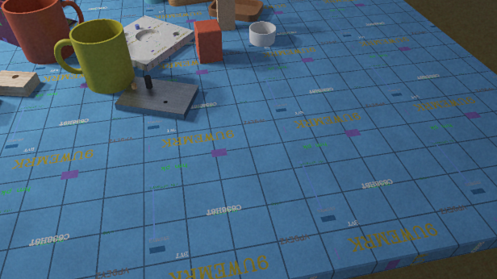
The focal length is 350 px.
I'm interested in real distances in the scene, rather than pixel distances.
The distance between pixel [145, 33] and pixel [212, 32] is 19 cm.
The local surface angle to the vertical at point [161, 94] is 90°.
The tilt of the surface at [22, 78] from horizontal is 1°.
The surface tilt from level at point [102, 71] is 90°.
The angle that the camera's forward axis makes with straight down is 44°.
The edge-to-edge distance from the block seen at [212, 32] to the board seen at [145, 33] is 4 cm.
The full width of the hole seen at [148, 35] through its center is 5 cm.
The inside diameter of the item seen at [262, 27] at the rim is 5 cm.
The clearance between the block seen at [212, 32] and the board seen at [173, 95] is 8 cm.
